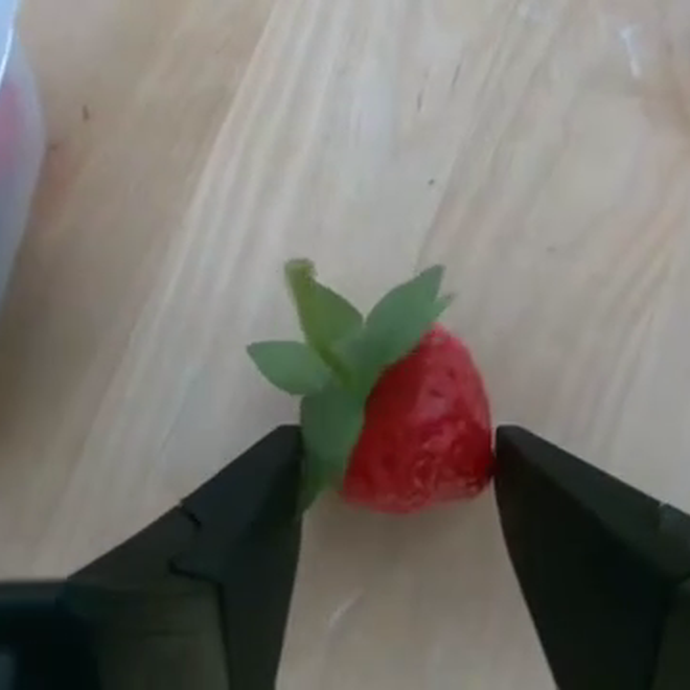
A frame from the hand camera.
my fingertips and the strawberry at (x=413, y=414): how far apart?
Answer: 14 millimeters.
